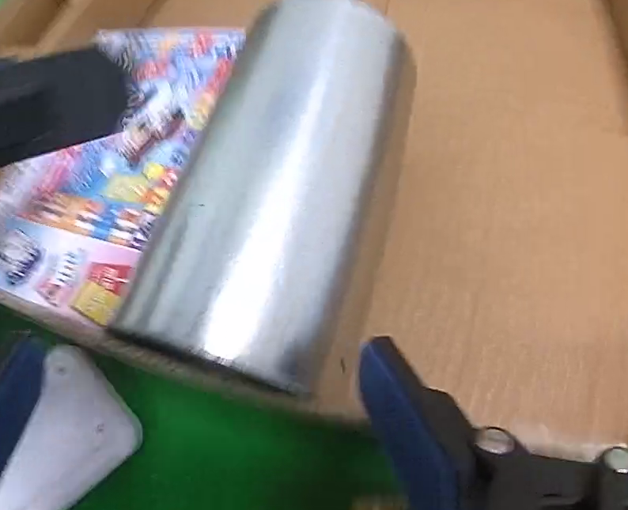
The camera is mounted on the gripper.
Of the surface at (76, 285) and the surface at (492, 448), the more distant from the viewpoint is the surface at (76, 285).
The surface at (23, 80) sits 7.3 centimetres from the camera.
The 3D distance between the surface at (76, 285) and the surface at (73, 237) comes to 2.9 centimetres.
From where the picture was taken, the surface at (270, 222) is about 15.0 centimetres away.
